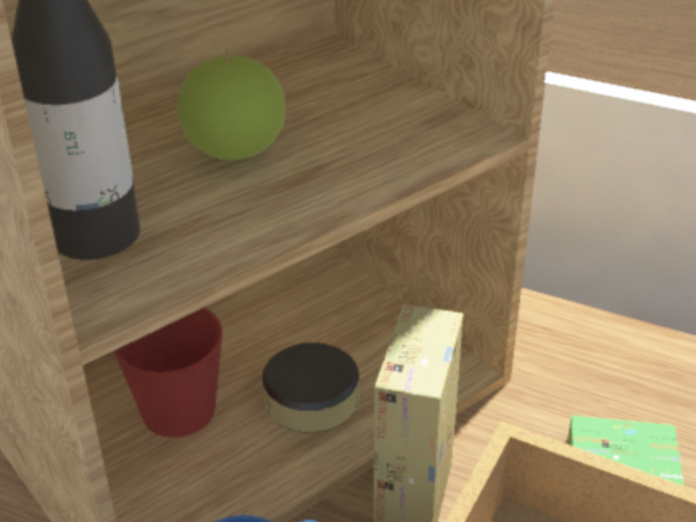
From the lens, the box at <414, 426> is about 0.730 m away.
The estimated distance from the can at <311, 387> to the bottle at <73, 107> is 0.368 m.
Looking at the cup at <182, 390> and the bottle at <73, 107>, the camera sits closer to the bottle.
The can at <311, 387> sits 0.890 m from the camera.
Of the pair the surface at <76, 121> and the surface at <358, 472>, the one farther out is the surface at <358, 472>.
